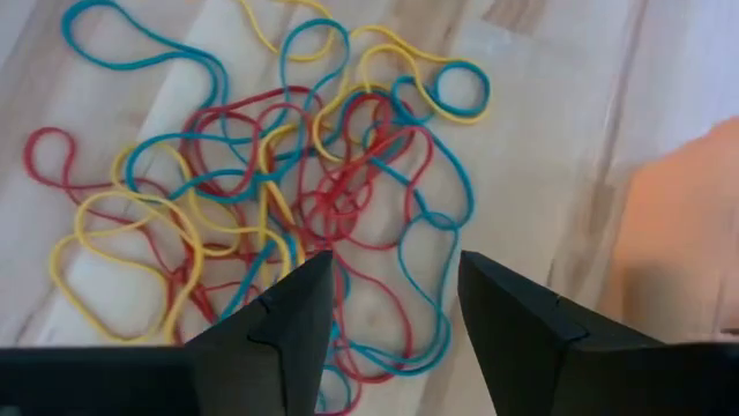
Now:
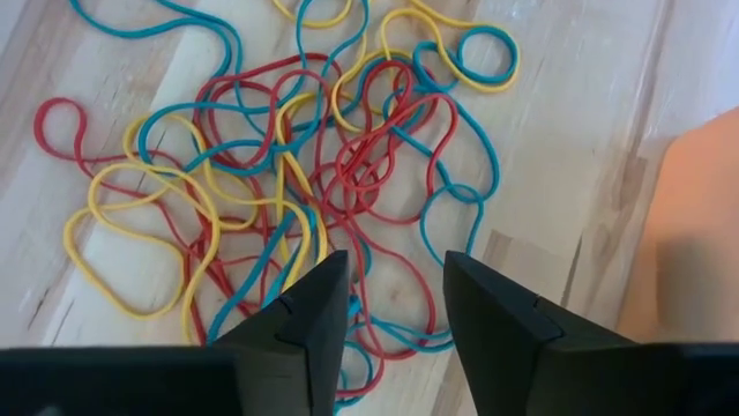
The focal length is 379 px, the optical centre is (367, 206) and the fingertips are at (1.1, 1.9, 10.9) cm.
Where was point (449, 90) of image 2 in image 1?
[425, 122]
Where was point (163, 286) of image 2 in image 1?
[146, 310]
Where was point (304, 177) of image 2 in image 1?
[285, 205]
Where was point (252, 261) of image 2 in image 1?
[234, 287]
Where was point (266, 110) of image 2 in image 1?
[249, 140]
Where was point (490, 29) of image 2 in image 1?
[465, 64]
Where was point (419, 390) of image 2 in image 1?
[397, 412]
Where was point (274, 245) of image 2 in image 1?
[255, 271]
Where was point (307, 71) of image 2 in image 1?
[290, 103]
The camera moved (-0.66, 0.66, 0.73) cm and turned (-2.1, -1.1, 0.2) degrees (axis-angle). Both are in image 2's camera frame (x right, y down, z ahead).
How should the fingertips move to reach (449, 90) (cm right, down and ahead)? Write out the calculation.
Same point in image 1: (425, 122)
Lens distortion: small
Corrected for the turn = (425, 122) rotated by (2.1, 1.1, -0.2) degrees = (433, 107)
Disparity in y = 107 − 90 = 17 px
Pixels from centre = 107 − 206 = -99 px
Depth = (focal length × move down − pixels from centre × move ahead) / disparity = (379 × 0.66 − (-99) × 0.73) / 17 = (250.14 − (-72.27)) / 17 = 322.41 / 17 = 19.0 cm
Right of the camera = (x − centre x) × depth / focal length = (449 − 367) × 19.0 / 379 = 4.1 cm
Down from the camera = (y − centre y) × depth / focal length = (90 − 206) × 19.0 / 379 = -5.8 cm
From the fingertips = (right, down, depth) − fingertips = (4.1, -5.8, 19.0) − (1.1, 1.9, 10.9) = (3.0, -7.7, 8.1) cm
Is that point where the fingertips would close? no
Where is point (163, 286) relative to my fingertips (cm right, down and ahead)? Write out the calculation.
Same point in image 1: (146, 310)
Lens distortion: small
Corrected for the turn = (146, 310) rotated by (2.1, 1.1, -0.2) degrees = (158, 295)
Disparity in y = 295 − 286 = 9 px, too small to triangulate
Depth by eye ≈ 17.2 cm
Right of the camera ≈ -9.4 cm
Down from the camera ≈ 3.7 cm
From the fingertips = (right, down, depth) − fingertips = (-9.4, 3.7, 17.2) − (1.1, 1.9, 10.9) = (-10.5, 1.8, 6.3) cm
Is that point where the fingertips would close? no
